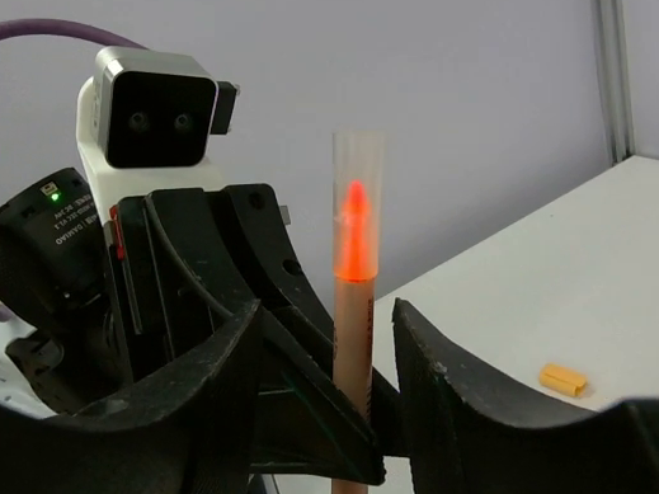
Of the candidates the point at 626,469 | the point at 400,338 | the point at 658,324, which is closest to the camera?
the point at 626,469

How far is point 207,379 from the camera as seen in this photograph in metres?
0.089

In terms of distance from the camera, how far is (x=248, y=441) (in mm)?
121

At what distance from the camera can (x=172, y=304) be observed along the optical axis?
172 millimetres

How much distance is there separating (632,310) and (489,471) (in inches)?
22.00

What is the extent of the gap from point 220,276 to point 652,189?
0.734 m

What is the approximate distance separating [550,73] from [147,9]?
579 mm

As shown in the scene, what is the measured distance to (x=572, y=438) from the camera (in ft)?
0.138

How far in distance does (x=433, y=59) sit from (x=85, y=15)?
434 mm

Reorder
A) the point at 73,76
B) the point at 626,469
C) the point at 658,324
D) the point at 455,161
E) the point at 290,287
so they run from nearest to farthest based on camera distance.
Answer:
the point at 626,469
the point at 290,287
the point at 658,324
the point at 73,76
the point at 455,161

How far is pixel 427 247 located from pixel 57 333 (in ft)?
2.000

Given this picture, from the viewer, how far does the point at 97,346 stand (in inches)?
10.07

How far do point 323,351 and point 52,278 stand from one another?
15.1 cm

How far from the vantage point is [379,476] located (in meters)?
0.126

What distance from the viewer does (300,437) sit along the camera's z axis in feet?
0.465

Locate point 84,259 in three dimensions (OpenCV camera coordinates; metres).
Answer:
(-0.117, 0.006, 0.236)

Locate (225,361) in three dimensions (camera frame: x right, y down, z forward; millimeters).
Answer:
(-21, 23, 100)

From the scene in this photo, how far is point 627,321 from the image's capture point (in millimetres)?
516

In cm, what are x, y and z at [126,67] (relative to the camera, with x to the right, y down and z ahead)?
(-7.2, -6.3, 17.5)

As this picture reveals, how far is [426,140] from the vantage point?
28.47 inches

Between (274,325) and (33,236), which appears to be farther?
(33,236)

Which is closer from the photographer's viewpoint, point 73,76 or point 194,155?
point 194,155

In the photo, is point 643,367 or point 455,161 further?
point 455,161
